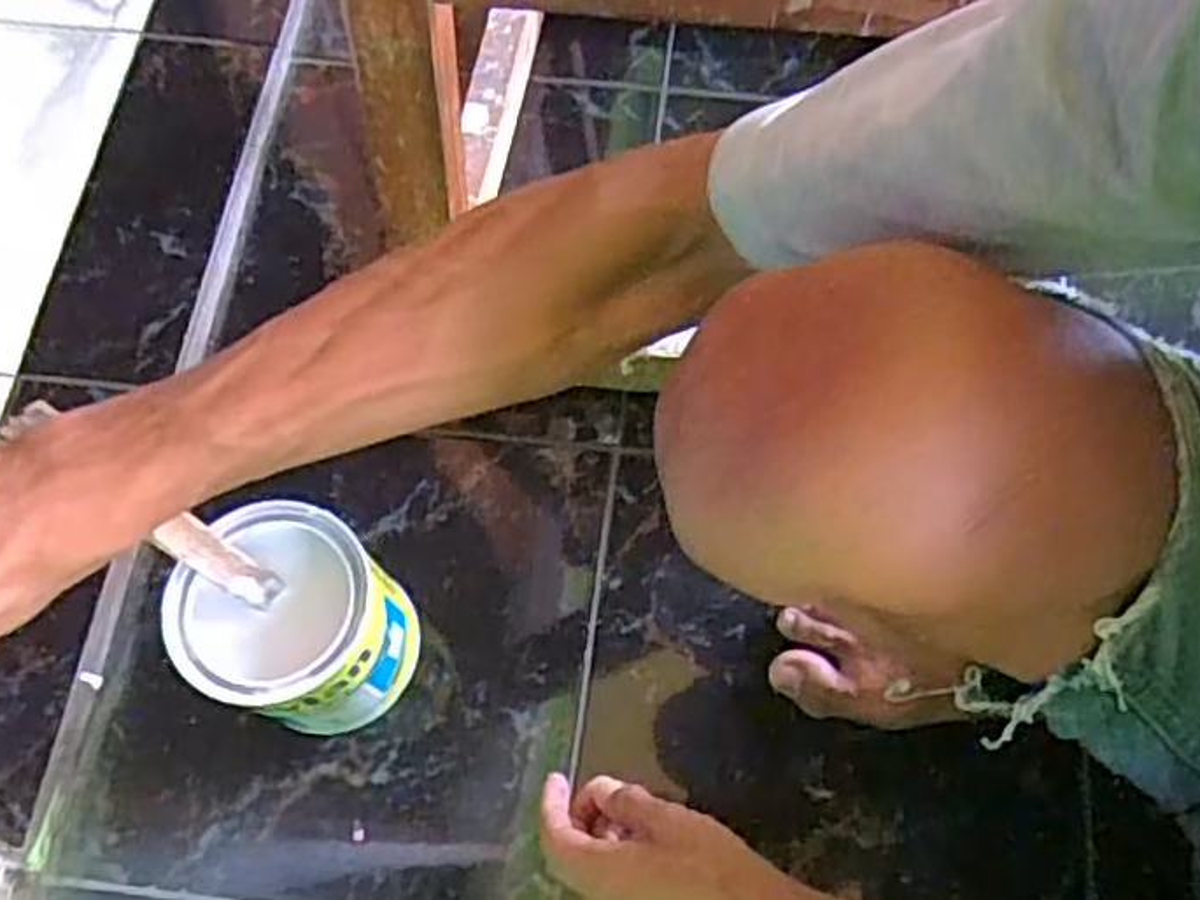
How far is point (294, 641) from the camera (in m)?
0.543
